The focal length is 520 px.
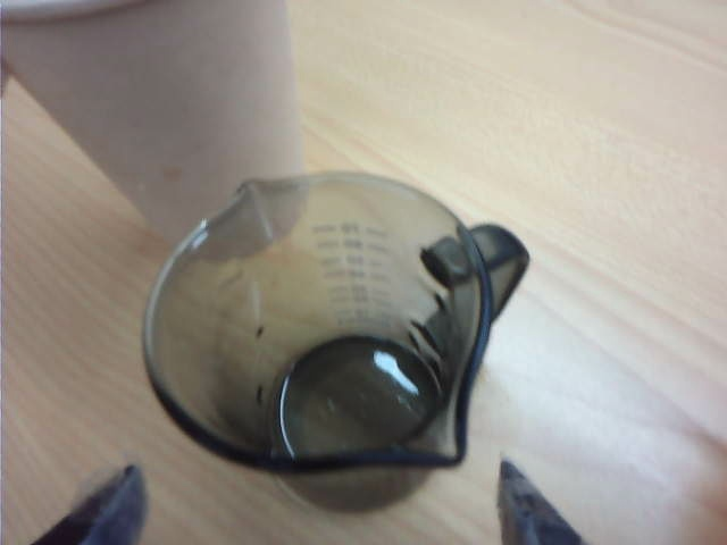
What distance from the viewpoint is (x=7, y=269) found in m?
0.18

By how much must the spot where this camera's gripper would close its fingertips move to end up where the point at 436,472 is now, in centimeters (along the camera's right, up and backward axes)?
(2.6, -1.4, -3.5)

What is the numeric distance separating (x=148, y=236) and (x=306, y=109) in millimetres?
82

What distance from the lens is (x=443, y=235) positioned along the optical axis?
10.9 centimetres

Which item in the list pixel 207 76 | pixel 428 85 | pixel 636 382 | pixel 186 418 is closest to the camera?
pixel 186 418

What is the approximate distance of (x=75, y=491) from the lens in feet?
0.44

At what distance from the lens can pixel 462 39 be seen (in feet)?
0.77

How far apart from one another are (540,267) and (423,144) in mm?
67

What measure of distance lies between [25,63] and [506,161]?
14.6cm

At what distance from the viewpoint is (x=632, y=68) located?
0.21 metres

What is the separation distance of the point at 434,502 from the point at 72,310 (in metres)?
0.13

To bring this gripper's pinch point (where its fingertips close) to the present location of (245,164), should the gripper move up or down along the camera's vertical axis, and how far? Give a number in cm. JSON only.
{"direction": "up", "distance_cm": 6.6}

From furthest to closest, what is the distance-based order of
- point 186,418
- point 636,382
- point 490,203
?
point 490,203 > point 636,382 > point 186,418

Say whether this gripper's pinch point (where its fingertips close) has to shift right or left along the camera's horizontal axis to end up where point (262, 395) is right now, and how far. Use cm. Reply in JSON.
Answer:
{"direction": "left", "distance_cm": 2.0}

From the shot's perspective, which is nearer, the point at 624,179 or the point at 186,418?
the point at 186,418

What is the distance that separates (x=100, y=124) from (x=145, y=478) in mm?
89

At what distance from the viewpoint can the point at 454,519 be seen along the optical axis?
0.409 feet

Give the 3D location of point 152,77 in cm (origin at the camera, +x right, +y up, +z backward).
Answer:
(-4.4, 3.9, -10.6)

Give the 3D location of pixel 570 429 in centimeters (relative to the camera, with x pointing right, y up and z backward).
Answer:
(5.2, -4.1, -13.4)

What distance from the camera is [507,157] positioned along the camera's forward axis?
7.47 inches

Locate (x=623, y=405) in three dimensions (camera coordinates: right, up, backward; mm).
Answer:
(66, -36, -136)

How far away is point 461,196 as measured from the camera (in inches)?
7.12

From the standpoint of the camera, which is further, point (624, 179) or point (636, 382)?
point (624, 179)

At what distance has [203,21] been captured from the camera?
0.334 feet

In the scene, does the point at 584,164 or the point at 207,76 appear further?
the point at 584,164

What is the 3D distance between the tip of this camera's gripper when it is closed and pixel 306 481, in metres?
0.04

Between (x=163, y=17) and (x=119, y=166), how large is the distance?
0.05 m
